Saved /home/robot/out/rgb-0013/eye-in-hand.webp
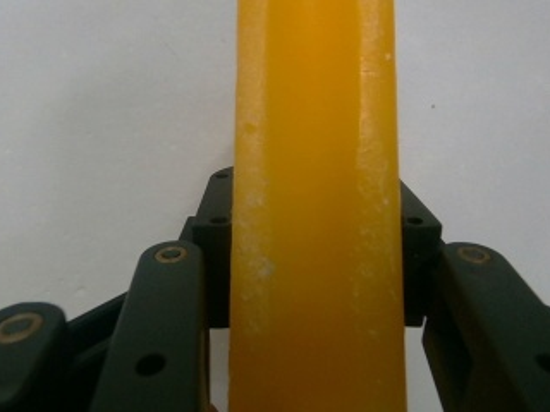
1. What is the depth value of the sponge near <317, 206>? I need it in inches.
2.9 inches.
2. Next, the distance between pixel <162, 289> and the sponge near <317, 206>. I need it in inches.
1.3 inches.
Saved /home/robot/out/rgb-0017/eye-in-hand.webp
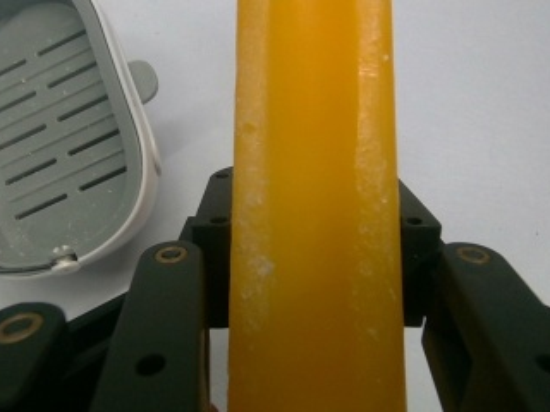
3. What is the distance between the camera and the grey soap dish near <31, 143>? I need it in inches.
6.3 inches.
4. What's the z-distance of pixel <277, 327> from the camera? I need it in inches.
2.8 inches.
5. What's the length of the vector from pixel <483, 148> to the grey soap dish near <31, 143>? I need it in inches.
9.3 inches.
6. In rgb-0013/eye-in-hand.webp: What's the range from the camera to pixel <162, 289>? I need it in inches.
2.6 inches.
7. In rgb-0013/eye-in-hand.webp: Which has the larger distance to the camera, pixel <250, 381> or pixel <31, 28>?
Pixel <31, 28>.
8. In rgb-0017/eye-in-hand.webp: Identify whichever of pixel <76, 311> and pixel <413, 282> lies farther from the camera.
Pixel <76, 311>.
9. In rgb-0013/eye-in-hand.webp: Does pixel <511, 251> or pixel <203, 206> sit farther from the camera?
Pixel <511, 251>.
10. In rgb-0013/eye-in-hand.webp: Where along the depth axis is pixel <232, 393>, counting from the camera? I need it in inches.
2.8 inches.
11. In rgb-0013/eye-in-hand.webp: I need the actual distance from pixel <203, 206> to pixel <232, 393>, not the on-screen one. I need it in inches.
1.7 inches.
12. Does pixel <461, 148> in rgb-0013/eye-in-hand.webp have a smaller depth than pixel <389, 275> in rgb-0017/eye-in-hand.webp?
No.
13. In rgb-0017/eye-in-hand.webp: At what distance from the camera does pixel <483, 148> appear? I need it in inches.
8.7 inches.
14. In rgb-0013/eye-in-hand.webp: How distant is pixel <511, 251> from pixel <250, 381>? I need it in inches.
5.0 inches.
